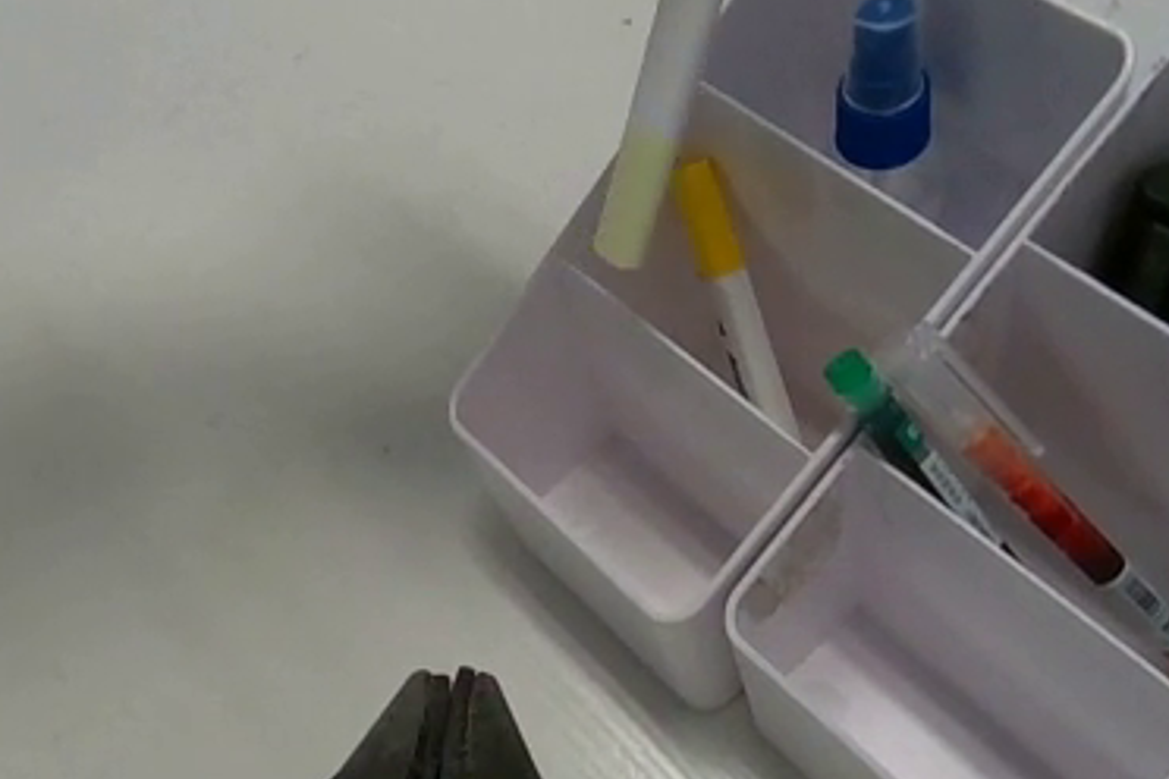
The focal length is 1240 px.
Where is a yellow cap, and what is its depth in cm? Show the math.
Position in the image: (699, 186)
Edges: (689, 161), (725, 275)
Size in the image = √((725 − 689)² + (275 − 161)²) = 120 px
Real size ≈ 3.1 cm
Distance from the camera = focal length × real size / size in the image = 1240 × 3.1 / 120 = 32.0 cm
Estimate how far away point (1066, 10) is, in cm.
25.8
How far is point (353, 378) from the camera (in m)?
0.44
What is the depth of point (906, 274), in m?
0.29
